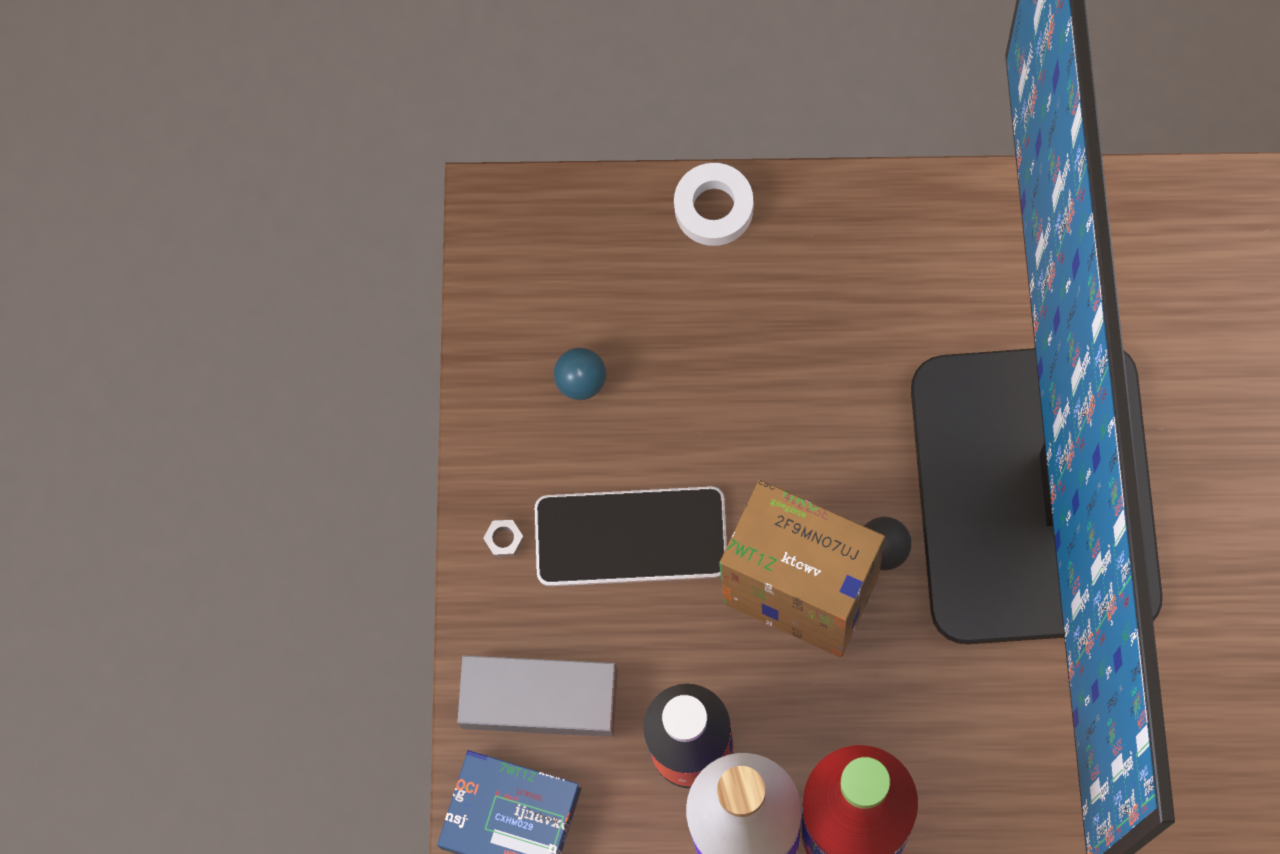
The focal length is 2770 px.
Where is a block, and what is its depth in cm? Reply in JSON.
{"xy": [537, 696], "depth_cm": 201.1}
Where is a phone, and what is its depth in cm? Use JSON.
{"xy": [630, 536], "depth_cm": 206.2}
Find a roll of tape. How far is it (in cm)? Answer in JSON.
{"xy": [707, 181], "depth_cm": 211.6}
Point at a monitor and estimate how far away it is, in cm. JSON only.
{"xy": [1085, 451], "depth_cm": 170.8}
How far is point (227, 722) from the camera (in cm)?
290.2
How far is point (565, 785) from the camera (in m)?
1.998
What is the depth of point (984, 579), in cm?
203.9
